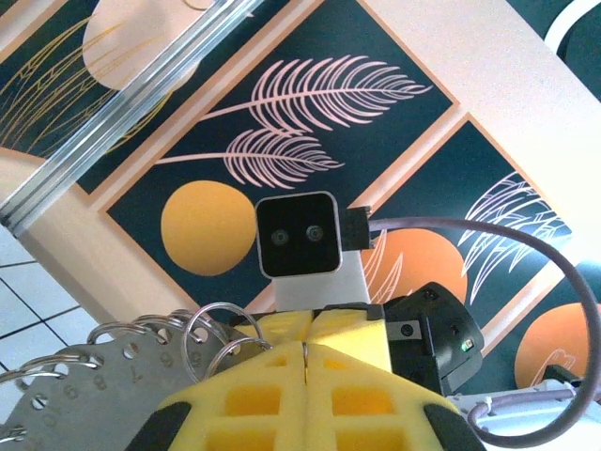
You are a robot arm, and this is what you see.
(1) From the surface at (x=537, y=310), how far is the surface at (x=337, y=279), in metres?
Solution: From the surface at (x=537, y=310) to the surface at (x=337, y=279) it is 0.695 metres.
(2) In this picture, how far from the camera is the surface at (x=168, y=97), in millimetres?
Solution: The distance from the camera to the surface at (x=168, y=97) is 684 millimetres.
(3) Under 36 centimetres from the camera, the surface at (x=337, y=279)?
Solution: yep
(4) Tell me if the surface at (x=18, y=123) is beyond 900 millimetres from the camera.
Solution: nope
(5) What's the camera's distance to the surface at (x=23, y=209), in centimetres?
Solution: Along the camera's viewing axis, the surface at (x=23, y=209) is 65.3 centimetres out.
